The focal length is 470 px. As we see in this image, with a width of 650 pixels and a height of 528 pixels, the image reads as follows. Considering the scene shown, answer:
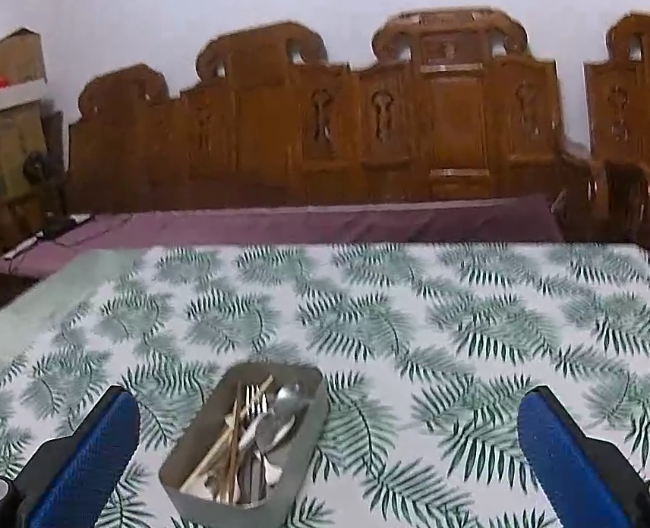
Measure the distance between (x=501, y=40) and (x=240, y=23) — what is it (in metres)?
0.967

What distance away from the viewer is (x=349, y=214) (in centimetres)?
149.7

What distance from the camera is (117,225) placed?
1.785 metres

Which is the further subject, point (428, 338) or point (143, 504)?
point (428, 338)

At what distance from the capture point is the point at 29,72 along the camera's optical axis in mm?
1886

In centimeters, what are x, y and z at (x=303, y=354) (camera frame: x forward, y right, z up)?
(65.3, -3.1, -12.8)

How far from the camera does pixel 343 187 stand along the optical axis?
161.4 centimetres

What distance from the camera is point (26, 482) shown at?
0.237 ft

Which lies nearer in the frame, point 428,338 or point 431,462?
point 431,462

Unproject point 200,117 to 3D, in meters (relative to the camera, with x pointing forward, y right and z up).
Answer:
(1.752, -0.497, 0.583)

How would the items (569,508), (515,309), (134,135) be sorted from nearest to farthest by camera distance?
(569,508) < (515,309) < (134,135)

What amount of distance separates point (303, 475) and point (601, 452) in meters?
0.410

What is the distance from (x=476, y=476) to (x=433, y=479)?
0.144 ft

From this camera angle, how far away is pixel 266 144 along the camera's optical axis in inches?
66.13

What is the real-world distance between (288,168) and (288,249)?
732 mm

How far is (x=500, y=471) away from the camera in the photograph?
41.3 centimetres

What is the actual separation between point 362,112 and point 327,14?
15.46 inches

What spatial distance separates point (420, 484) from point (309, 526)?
0.380ft

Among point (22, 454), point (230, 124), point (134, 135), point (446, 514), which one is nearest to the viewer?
point (446, 514)

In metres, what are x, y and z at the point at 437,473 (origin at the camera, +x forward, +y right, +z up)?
(0.429, 0.112, -0.211)

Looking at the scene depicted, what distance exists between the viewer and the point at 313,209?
1.586 metres

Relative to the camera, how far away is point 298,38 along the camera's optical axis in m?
1.552
